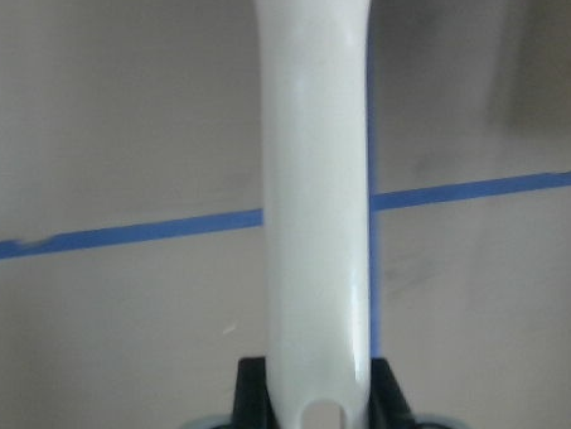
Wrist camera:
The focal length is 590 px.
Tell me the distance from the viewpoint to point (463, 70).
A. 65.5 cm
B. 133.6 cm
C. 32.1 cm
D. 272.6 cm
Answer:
C
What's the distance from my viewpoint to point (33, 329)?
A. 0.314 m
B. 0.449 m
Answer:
A
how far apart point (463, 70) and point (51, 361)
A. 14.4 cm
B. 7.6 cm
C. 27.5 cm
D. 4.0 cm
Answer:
C
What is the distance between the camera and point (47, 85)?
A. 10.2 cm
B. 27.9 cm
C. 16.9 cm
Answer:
B
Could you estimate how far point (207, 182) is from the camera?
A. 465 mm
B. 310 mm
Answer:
B
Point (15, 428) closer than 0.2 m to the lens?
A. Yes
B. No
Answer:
B
